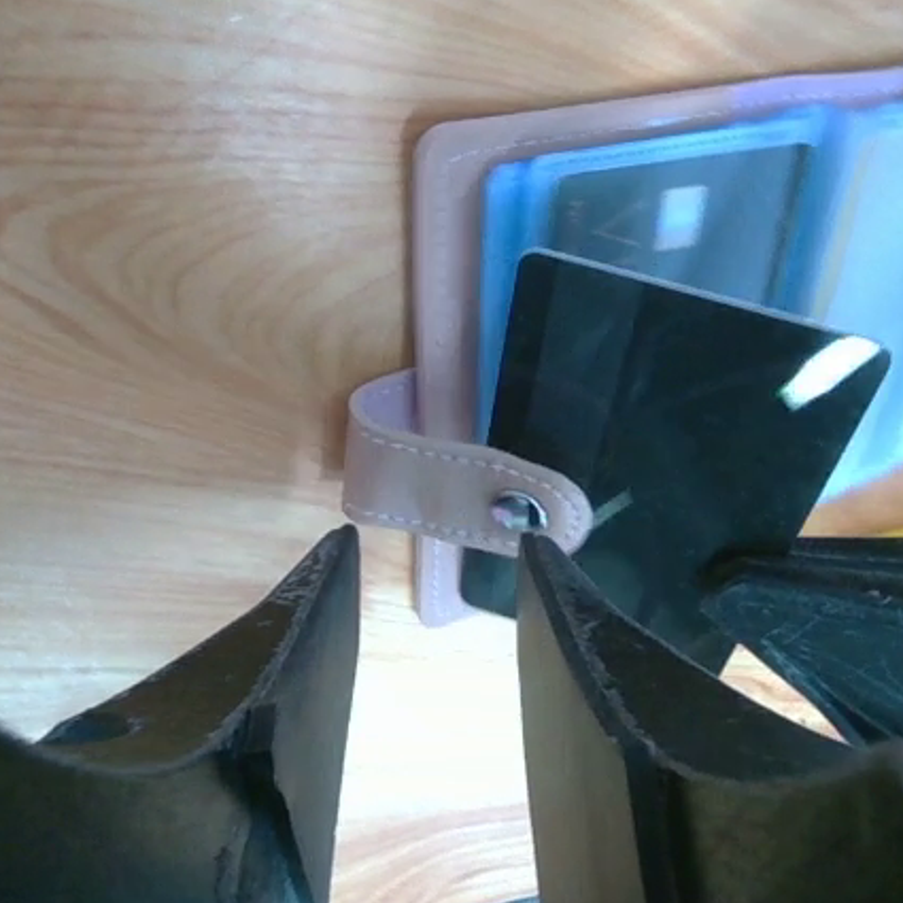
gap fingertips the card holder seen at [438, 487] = 1.0 centimetres
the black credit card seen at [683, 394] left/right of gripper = Right
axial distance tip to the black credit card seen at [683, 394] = 1.8 centimetres
